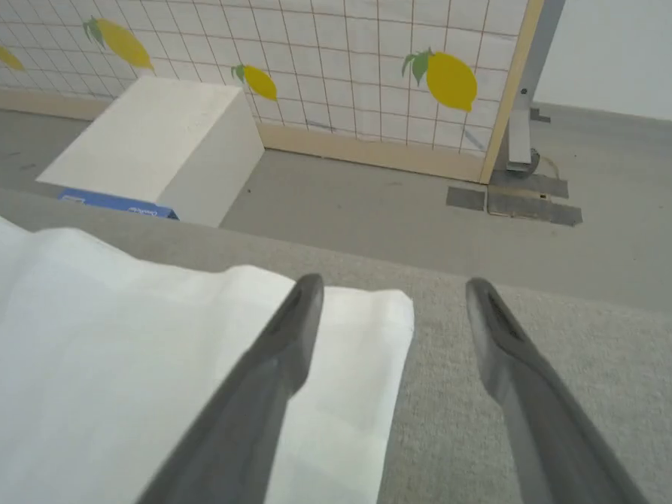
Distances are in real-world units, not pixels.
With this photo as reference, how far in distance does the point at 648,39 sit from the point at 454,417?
0.75 metres

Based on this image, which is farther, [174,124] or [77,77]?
[77,77]

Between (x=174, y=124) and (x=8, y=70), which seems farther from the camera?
(x=8, y=70)

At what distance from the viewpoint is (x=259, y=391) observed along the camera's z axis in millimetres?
74

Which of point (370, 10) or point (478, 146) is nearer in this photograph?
point (370, 10)

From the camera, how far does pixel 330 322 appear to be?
18.6 centimetres

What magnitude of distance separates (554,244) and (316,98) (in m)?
0.49

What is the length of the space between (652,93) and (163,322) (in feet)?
2.80

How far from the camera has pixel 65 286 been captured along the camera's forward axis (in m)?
0.20

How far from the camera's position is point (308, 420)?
158 millimetres

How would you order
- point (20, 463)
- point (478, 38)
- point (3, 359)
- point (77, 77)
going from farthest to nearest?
1. point (77, 77)
2. point (478, 38)
3. point (3, 359)
4. point (20, 463)

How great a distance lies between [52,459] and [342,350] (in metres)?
0.12

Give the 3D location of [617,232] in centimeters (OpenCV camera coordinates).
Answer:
(50.5, -3.6, 60.4)

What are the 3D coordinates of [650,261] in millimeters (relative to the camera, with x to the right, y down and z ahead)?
(535, 16, 563)

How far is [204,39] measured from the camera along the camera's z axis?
647 mm

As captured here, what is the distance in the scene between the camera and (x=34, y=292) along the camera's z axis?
0.654ft

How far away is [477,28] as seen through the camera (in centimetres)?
48.0

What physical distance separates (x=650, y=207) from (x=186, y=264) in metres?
0.79

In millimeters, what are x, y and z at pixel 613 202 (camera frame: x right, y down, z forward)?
(527, -94, 639)

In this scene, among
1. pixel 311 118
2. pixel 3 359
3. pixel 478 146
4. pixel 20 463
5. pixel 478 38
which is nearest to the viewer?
pixel 20 463

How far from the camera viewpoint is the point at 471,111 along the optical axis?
1.914 feet

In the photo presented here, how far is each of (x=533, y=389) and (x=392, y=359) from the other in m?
0.10

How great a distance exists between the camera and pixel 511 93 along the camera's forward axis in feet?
1.76
